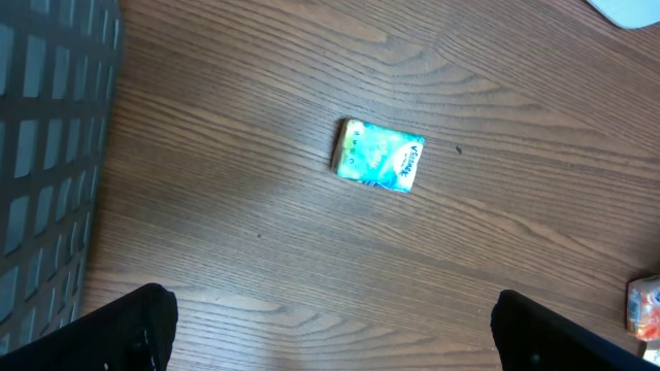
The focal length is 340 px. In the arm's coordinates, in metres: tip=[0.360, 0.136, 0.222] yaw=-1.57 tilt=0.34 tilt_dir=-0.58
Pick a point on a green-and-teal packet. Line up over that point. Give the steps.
Green-and-teal packet: pixel (376, 150)
Spot straight below the gripper: (283, 180)
Offset right in the image ≈ 0.080 m
Offset up in the image ≈ 0.031 m
Image right, in the arm's axes = (cos(yaw), sin(yaw)) = (cos(-1.57), sin(-1.57)) = (0.001, -1.000)
Image up, in the arm's axes = (-sin(yaw), cos(yaw)) = (1.000, 0.001)
Move = offset right · image right + offset up · image up = 0.080 · (0.001, -1.000) + 0.031 · (1.000, 0.001) = (0.031, -0.080) m
Goal = tip + move = (0.360, 0.136) + (0.031, -0.080) = (0.391, 0.056) m
Distance to move = √(0.031² + (-0.080)²) = 0.086 m
Lined up before the move (within 0.02 m)? 0.086 ≥ 0.02, so no
